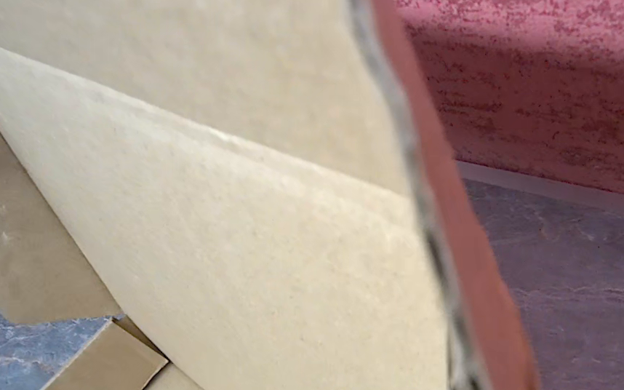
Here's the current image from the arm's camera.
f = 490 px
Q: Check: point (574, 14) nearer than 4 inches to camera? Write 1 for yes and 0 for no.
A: 0
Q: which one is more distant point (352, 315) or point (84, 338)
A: Point (84, 338)
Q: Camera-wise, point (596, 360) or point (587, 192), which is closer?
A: Point (596, 360)
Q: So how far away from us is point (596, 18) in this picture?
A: Roughly 9.8 inches
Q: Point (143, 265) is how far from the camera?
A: Roughly 9.9 inches
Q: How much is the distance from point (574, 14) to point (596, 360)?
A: Roughly 7.0 inches
